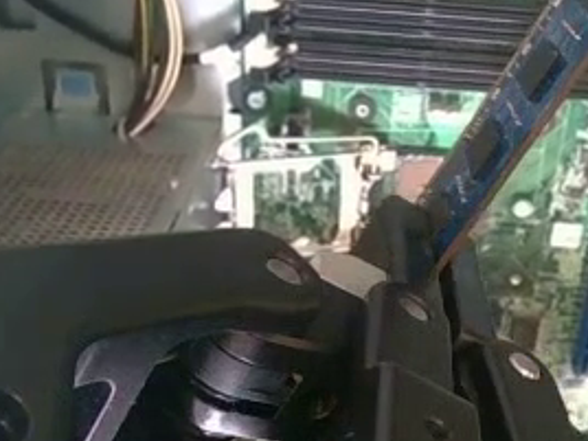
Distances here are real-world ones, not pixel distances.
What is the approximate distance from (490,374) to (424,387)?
0.020 metres

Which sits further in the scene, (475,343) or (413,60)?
(413,60)

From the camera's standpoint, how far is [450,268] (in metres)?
0.140

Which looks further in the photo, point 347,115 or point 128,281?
point 347,115

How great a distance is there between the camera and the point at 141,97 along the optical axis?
0.356 meters

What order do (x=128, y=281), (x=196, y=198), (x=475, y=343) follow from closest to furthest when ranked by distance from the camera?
(x=128, y=281), (x=475, y=343), (x=196, y=198)

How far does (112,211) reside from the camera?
0.297 metres

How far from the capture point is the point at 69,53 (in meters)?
0.373

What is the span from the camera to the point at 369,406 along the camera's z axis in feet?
0.297

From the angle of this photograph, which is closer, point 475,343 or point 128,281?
point 128,281

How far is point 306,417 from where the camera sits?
0.363 feet

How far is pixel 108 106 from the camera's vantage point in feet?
1.250

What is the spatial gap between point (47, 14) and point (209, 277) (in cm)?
29.0

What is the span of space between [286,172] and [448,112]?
0.074 metres

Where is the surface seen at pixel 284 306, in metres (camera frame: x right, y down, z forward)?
(-0.001, 0.011, 0.108)

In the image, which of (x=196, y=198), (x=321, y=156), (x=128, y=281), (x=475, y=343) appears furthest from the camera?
(x=321, y=156)

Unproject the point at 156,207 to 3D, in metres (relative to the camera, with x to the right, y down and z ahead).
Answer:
(-0.046, -0.004, 0.301)

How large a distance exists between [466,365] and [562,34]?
0.179 ft

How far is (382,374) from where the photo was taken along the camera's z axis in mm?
96

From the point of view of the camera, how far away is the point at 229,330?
0.104 meters

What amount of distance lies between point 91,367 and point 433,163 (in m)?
0.293

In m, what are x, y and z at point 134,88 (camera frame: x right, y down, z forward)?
(-0.065, -0.054, 0.376)
